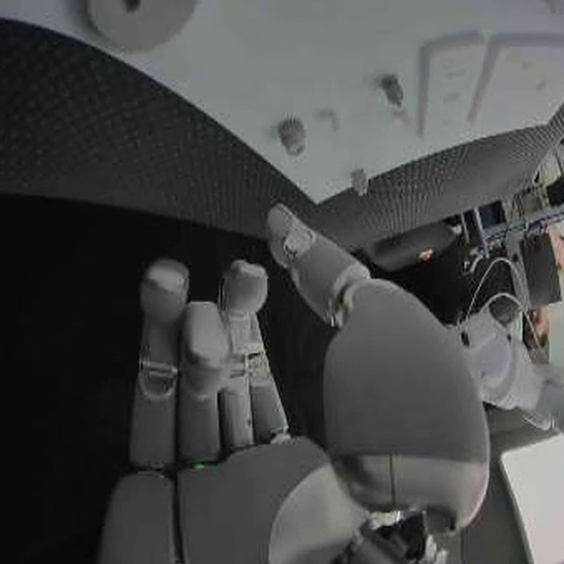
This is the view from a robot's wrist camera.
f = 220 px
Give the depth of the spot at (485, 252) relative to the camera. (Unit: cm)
93.8
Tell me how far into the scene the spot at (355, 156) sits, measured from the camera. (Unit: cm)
24.5
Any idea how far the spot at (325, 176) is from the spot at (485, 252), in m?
1.266
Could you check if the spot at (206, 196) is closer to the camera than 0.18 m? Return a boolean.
false
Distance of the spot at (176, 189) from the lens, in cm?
22.0
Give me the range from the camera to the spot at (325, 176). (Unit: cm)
28.0
